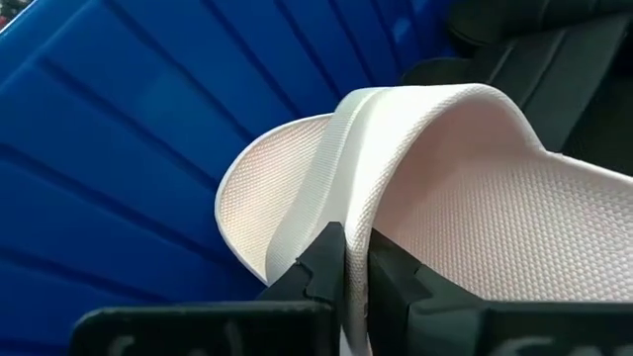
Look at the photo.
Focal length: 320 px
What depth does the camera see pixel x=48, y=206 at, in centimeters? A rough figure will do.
approx. 11 centimeters

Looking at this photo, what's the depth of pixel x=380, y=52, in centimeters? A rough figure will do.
approx. 21 centimeters

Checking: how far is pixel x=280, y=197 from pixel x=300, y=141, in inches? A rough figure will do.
approx. 1 inch

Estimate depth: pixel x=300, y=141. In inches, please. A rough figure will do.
approx. 6 inches

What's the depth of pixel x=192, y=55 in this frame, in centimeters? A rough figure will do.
approx. 13 centimeters

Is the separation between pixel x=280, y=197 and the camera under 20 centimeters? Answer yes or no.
yes

